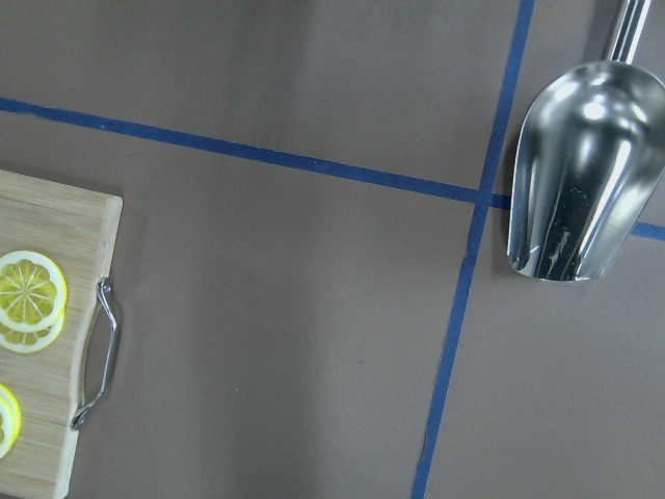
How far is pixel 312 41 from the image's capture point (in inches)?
13.76

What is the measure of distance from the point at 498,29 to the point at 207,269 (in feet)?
0.902

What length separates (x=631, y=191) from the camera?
321 mm

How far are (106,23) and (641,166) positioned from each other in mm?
390

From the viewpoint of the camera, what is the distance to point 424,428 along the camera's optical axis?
363mm

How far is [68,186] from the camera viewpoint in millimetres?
350

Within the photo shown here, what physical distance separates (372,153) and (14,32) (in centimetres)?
28.4

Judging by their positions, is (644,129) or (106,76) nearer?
(644,129)

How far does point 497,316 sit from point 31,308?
13.34 inches

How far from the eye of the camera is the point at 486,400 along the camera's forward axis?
36.0cm

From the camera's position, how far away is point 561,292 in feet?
1.157

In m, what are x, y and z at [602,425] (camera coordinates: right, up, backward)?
(0.200, -0.133, -0.357)

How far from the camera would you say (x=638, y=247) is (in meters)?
0.349

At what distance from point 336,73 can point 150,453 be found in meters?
0.323

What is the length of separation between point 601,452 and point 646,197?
0.191 meters

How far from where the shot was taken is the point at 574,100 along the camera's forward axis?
31.4 cm

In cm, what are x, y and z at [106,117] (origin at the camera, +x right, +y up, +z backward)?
(-17.0, 9.7, -35.9)

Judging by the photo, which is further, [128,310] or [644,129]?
[128,310]

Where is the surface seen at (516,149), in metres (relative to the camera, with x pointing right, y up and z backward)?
(0.126, 0.068, -0.330)

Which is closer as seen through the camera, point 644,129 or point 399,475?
point 644,129

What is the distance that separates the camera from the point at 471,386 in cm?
36.0
